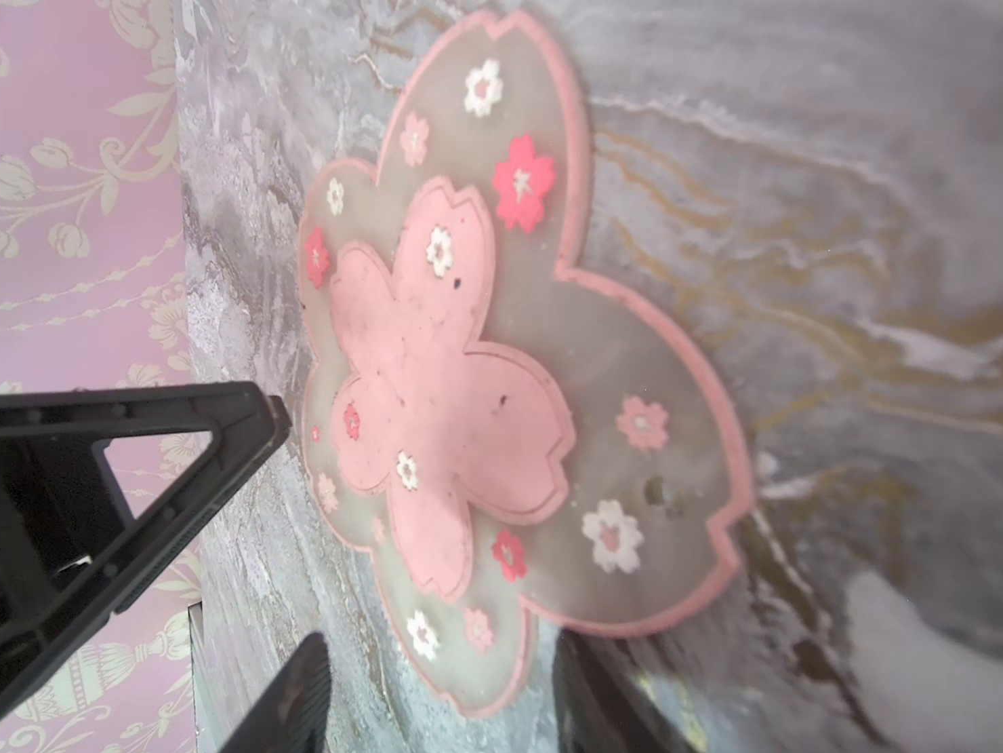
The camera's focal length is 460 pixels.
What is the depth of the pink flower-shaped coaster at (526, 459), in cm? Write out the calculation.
Actual span ≈ 12.0 cm
Opposite edges: (381, 154), (612, 636)
Span in the image = √((612 - 381)² + (636 - 154)²) = 534 px
Distance from the camera = focal length × actual span / span in the image = 460 × 12.0 / 534 = 10.3 cm
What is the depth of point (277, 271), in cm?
19.4
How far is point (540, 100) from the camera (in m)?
0.08
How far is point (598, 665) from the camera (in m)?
0.08
